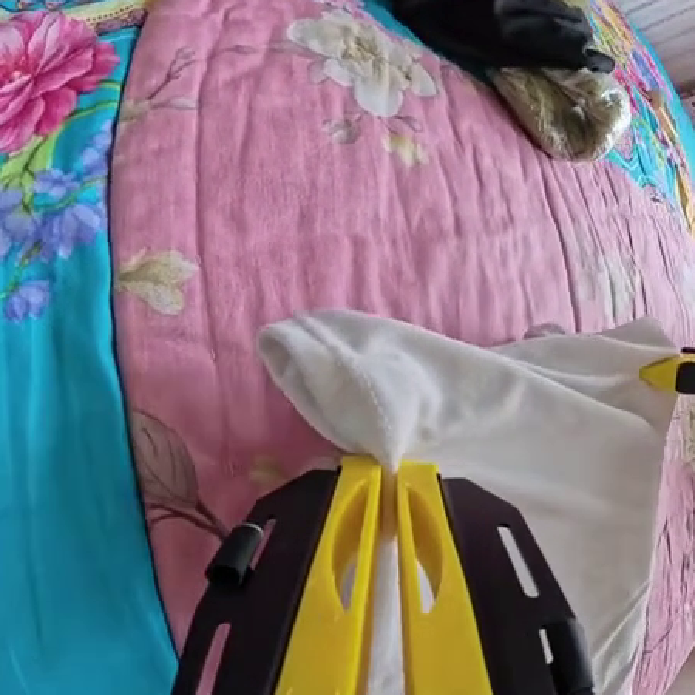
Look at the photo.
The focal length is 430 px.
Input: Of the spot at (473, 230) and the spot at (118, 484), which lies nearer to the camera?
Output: Looking at the spot at (473, 230) and the spot at (118, 484), what sits nearer the lens is the spot at (118, 484).
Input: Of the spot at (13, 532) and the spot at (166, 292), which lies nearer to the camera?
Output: Looking at the spot at (13, 532) and the spot at (166, 292), what sits nearer the lens is the spot at (13, 532).
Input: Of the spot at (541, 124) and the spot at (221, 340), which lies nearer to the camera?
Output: Looking at the spot at (541, 124) and the spot at (221, 340), what sits nearer the lens is the spot at (221, 340).
